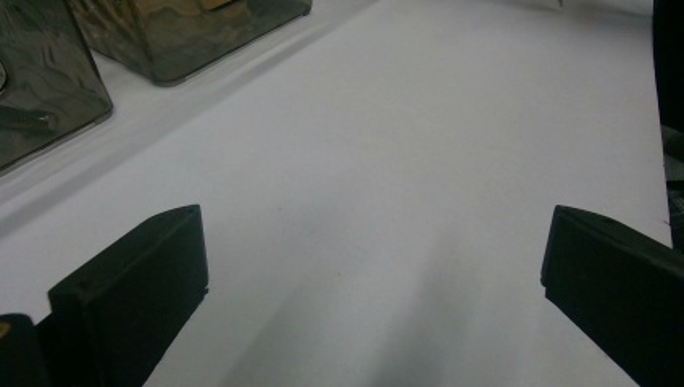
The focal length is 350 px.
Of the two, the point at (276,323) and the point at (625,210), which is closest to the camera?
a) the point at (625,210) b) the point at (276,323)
b

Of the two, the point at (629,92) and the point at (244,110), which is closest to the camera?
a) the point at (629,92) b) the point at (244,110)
b

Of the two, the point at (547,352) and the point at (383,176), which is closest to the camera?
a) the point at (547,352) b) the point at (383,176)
a

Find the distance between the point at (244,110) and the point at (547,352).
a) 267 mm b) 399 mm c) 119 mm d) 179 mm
d

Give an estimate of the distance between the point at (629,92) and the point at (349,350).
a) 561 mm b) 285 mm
b

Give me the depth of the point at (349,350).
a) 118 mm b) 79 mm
a

